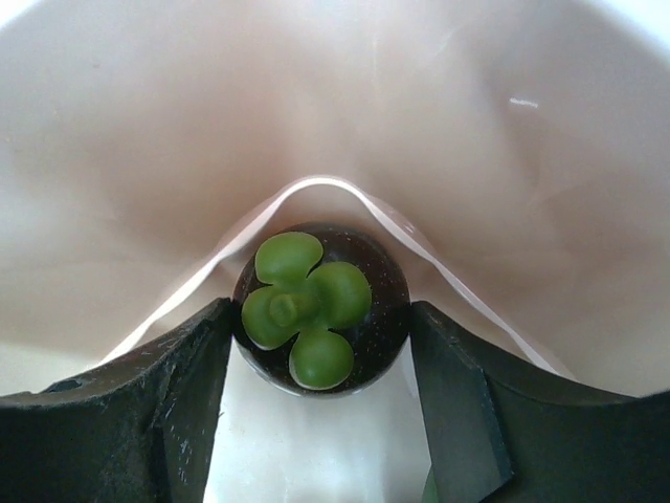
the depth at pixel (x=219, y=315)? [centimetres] ~13.7 cm
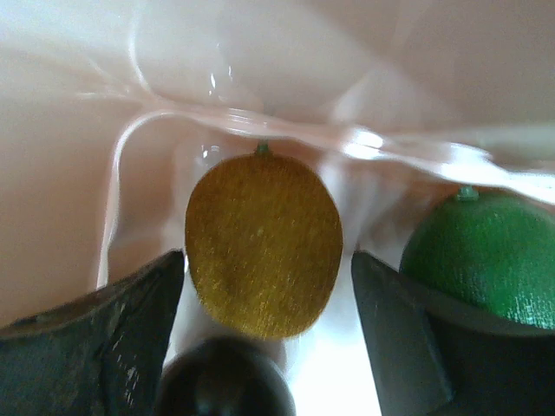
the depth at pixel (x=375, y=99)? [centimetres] ~13.8 cm
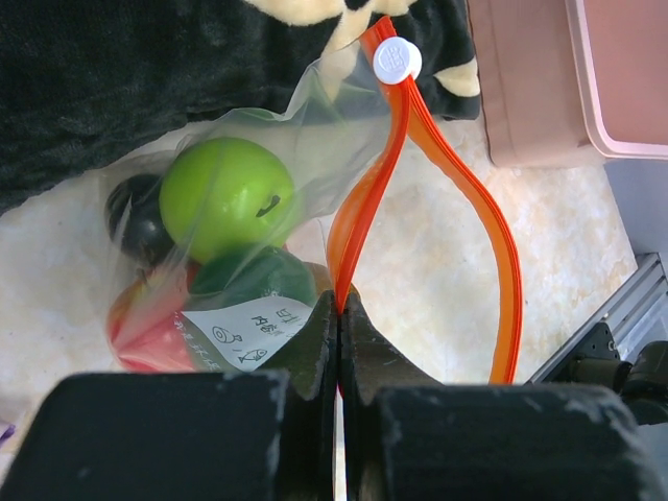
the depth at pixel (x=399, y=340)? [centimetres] ~42.0 cm
